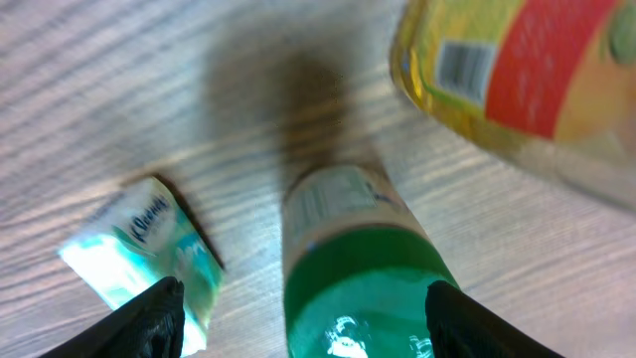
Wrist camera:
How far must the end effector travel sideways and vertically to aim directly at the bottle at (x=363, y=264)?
Right 0.016m, then up 0.001m

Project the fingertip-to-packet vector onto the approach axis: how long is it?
0.034m

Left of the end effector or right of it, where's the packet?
Left

